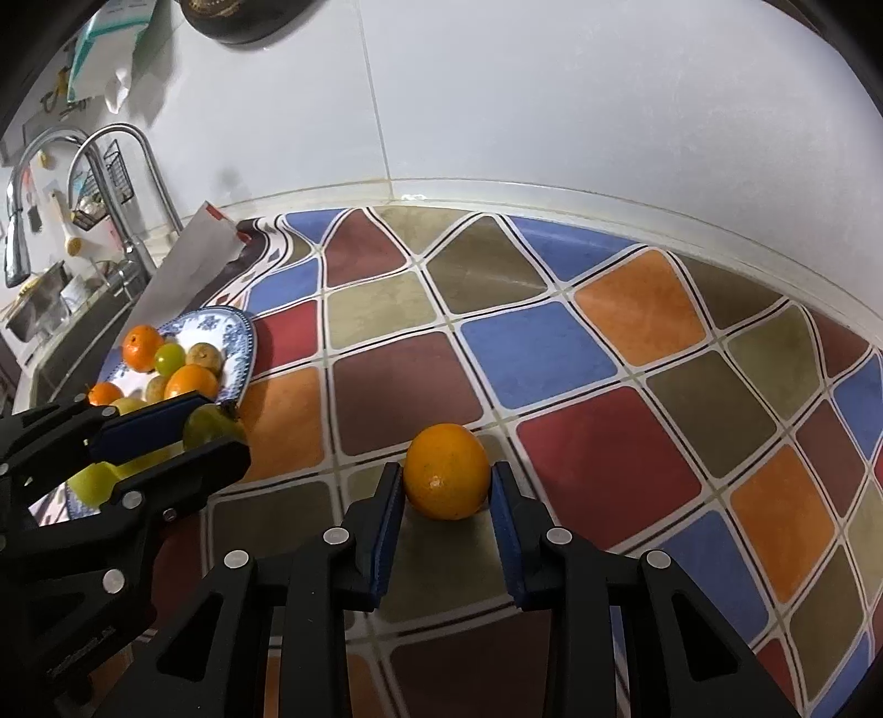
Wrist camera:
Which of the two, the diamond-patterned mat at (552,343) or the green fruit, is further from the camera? diamond-patterned mat
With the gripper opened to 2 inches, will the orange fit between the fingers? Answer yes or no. yes
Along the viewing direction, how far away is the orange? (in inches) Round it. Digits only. 4
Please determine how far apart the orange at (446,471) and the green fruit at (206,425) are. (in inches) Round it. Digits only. 3
